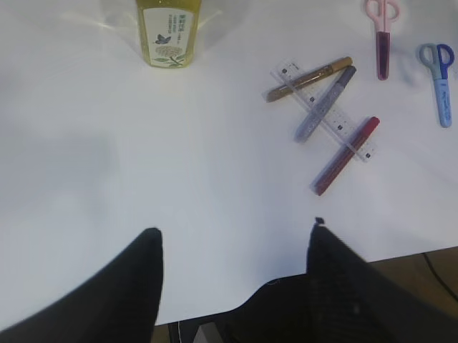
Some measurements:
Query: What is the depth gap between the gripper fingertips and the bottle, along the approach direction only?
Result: Around 24.3 centimetres forward.
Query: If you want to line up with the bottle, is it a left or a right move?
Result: Pretty sure it's left.
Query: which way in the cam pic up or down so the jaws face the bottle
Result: Head up to aim at the bottle.
